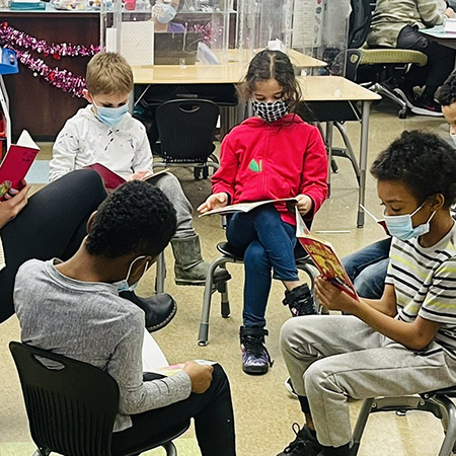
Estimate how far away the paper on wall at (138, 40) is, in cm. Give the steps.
Edge pixels: (136, 21), (136, 65)
Real span ≈ 24.5 cm
Apparent span = 65 - 21 = 44 px
Focal length ≈ 940 px
Depth = focal length · real span / apparent span = 940 · 24.5 / 44 = 523.4 cm
